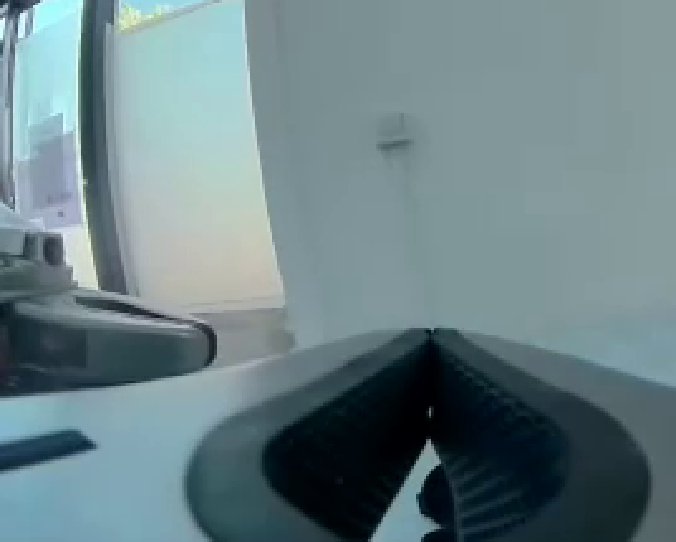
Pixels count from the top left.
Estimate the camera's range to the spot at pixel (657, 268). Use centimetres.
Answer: ~81 cm
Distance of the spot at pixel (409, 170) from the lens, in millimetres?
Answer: ~930 mm
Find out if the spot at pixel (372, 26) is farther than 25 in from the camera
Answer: yes
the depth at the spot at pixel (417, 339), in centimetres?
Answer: ~11 cm
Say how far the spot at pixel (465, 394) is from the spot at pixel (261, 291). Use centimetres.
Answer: ~146 cm
